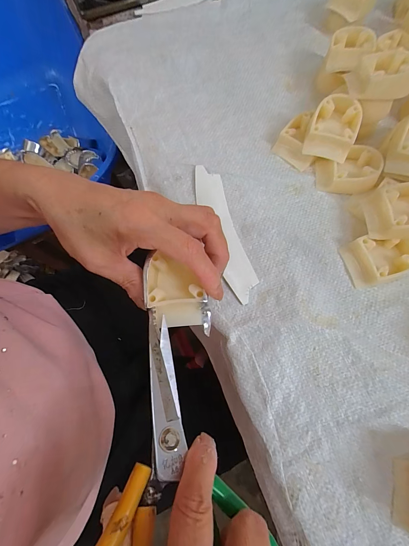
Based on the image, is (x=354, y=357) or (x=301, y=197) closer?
(x=354, y=357)

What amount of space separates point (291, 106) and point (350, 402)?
0.329 m

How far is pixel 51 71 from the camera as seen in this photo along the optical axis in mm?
648

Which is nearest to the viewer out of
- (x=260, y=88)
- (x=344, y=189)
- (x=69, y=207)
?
(x=69, y=207)

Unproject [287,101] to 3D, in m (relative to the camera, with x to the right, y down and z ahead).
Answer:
(0.104, -0.213, 0.325)

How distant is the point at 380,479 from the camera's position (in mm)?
208

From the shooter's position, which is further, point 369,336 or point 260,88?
point 260,88

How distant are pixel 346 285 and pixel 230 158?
18.5 centimetres

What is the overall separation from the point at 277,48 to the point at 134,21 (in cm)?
20.1

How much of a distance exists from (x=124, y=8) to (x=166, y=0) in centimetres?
6.3

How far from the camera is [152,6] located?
37.9 cm

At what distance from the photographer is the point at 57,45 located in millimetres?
599

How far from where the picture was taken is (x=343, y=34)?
11.71 inches

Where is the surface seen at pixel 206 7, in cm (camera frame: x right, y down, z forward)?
(0.3, -37.6, 37.2)

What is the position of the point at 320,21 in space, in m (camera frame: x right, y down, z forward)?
(0.159, -0.345, 0.360)

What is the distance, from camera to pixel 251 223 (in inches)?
10.91

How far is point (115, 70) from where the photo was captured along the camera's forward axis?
0.335 m

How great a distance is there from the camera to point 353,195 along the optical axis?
0.284 meters

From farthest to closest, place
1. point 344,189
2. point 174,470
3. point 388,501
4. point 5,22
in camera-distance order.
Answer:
point 5,22 > point 344,189 > point 388,501 > point 174,470

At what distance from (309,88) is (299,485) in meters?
0.414

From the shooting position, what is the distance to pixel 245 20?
37.2cm

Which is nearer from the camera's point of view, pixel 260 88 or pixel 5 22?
pixel 260 88

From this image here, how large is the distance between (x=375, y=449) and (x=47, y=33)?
92.4cm
